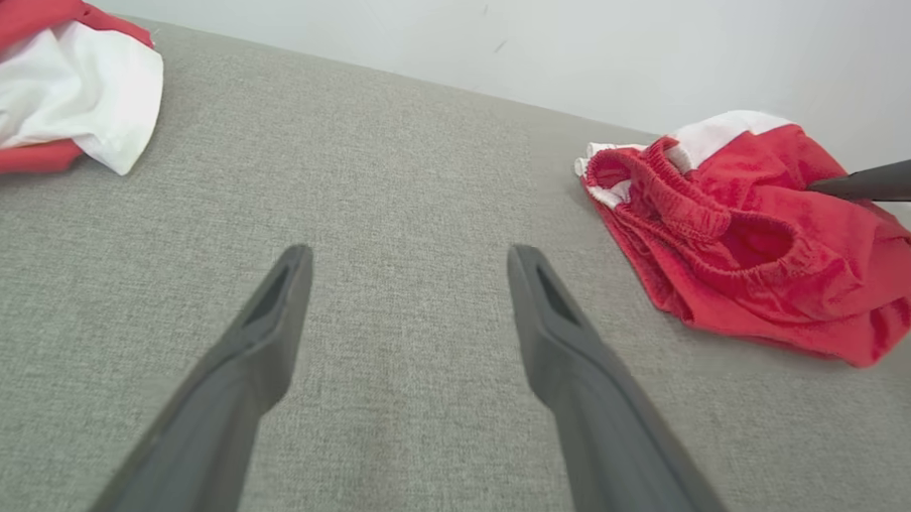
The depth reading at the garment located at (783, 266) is 0.226 m.
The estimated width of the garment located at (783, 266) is 0.151 m.
